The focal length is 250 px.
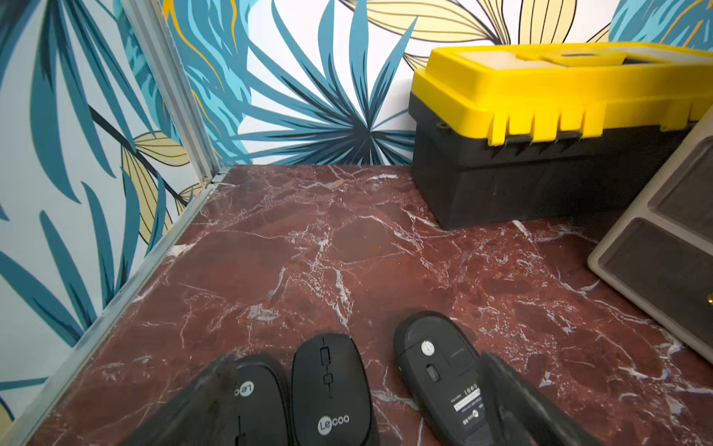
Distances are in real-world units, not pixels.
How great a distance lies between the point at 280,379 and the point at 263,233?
0.189 m

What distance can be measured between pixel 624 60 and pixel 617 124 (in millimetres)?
111

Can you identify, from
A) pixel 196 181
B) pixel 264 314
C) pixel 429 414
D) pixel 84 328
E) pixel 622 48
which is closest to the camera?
pixel 429 414

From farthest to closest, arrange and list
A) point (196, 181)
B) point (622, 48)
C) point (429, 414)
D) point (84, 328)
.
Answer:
point (196, 181) → point (622, 48) → point (84, 328) → point (429, 414)

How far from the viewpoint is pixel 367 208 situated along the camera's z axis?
381mm

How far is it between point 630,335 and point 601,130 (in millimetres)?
185

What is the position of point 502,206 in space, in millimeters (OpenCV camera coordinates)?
(188, -19, 320)

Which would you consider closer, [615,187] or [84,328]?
[84,328]

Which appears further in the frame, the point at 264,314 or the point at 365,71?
the point at 365,71

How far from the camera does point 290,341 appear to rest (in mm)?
234

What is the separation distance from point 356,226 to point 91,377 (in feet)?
0.953

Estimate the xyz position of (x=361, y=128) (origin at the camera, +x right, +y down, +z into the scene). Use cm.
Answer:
(1.0, -16.3, 46.3)

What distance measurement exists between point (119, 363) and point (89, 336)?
0.093 metres

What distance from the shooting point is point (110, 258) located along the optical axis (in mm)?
320

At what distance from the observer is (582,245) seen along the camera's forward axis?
12.74 inches

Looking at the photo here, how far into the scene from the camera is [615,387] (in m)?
0.206

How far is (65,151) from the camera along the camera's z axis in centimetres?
27.1

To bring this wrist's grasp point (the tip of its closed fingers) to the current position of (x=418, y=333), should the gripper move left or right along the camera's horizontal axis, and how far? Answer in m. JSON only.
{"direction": "right", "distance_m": 0.051}

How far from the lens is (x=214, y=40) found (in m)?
0.388

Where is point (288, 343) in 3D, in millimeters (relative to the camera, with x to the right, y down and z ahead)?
(-63, 106, 232)

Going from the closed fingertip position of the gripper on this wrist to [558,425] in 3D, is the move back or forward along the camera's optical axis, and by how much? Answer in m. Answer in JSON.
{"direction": "back", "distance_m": 0.034}

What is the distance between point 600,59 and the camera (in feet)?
0.916

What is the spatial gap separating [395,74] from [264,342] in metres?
0.406

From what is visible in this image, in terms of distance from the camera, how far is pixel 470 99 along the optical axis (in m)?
0.236

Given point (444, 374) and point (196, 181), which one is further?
point (196, 181)

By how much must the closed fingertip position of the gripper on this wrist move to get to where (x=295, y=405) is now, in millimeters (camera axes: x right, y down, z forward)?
(-43, 70, 80)

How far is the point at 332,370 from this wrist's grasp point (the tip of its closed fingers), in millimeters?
114
